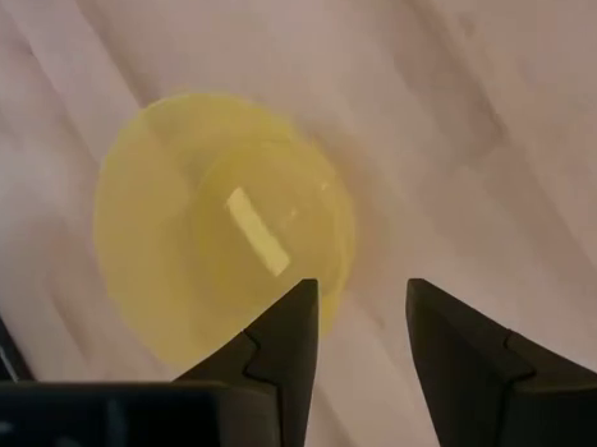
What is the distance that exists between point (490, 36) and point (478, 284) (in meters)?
0.097

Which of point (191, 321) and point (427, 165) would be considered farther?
point (191, 321)

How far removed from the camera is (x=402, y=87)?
0.547ft

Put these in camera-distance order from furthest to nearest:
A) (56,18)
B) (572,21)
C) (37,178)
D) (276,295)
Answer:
(37,178) > (56,18) > (276,295) > (572,21)

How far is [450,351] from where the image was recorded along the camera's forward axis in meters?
0.076

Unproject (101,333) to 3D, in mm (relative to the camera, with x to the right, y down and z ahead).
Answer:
(-120, 68, 263)

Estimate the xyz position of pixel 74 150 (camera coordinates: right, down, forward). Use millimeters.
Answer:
(-129, -43, 250)

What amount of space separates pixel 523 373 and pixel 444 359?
22 mm

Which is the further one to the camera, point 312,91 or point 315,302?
point 312,91

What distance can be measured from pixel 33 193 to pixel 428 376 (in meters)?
0.270

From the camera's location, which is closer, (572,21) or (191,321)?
(572,21)

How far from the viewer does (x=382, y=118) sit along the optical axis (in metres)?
0.172

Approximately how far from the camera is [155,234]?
23.1cm

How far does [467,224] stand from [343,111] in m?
0.071

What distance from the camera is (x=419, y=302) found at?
9.1 centimetres

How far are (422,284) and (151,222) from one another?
0.173m

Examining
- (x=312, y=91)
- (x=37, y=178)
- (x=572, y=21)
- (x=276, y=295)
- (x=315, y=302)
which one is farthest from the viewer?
(x=37, y=178)

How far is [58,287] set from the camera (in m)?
0.273

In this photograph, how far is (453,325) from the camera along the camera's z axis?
76 mm

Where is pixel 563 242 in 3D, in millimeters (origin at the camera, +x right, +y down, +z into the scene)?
(101, 7, 149)

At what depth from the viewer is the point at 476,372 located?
0.067 m

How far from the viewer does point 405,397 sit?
18.5cm
